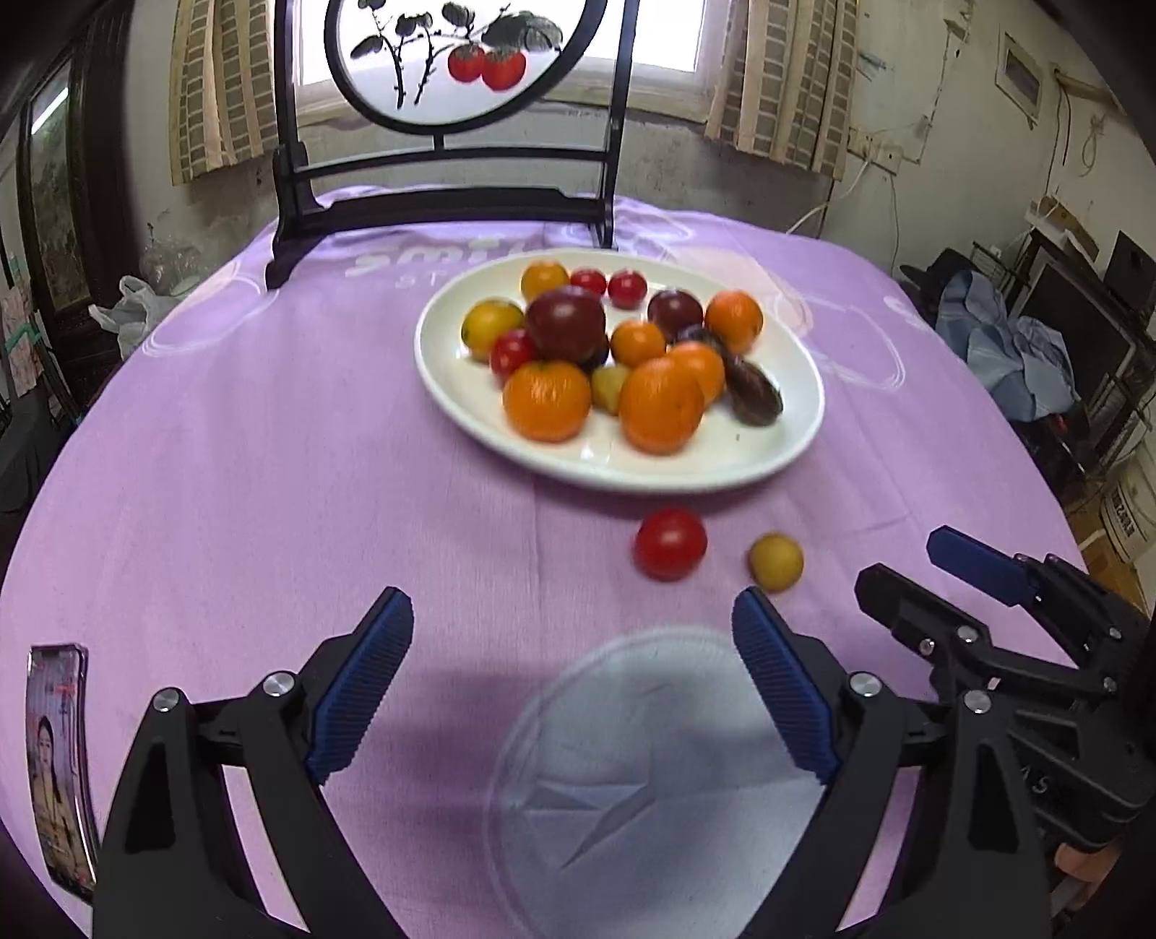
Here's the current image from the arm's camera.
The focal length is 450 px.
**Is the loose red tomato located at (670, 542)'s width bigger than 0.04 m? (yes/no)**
no

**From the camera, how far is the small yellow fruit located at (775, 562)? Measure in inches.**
7.0 in

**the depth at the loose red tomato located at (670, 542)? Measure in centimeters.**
17.5 cm

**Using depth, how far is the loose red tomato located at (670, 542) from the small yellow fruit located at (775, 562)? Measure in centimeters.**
5.1 cm

